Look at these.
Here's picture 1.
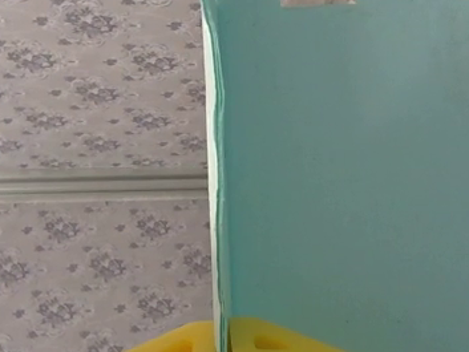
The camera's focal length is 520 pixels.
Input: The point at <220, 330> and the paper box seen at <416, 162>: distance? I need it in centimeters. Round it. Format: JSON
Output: {"estimate_cm": 10}
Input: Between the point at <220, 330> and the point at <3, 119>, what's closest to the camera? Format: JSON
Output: {"estimate": "point at <220, 330>"}
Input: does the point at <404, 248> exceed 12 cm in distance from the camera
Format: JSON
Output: {"estimate": true}
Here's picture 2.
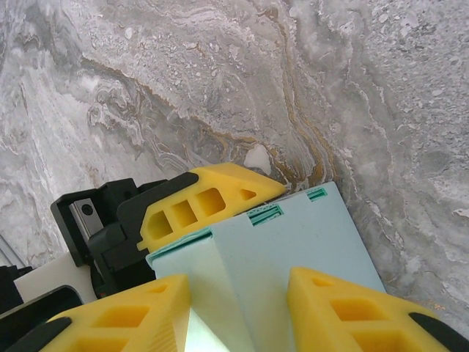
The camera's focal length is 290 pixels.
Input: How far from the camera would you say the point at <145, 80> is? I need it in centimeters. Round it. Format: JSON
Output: {"estimate_cm": 25}
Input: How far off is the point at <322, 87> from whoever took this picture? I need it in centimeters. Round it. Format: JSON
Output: {"estimate_cm": 16}
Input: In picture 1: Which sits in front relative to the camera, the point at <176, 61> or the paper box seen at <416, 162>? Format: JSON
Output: {"estimate": "paper box seen at <416, 162>"}
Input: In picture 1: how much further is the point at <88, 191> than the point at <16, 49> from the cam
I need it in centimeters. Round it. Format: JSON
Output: {"estimate_cm": 24}
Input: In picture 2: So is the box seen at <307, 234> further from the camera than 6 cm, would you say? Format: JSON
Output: {"estimate": true}
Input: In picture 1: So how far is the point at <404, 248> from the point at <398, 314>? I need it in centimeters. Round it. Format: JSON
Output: {"estimate_cm": 2}
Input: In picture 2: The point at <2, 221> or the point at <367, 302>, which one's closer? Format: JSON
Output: {"estimate": "point at <367, 302>"}
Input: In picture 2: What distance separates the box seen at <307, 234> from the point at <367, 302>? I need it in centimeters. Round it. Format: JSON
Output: {"estimate_cm": 5}
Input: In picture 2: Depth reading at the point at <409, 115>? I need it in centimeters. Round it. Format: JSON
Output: {"estimate_cm": 14}
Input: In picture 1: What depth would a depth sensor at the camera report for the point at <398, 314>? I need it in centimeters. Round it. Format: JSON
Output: {"estimate_cm": 15}
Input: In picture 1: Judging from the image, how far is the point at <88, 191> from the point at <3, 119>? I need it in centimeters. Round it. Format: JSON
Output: {"estimate_cm": 18}
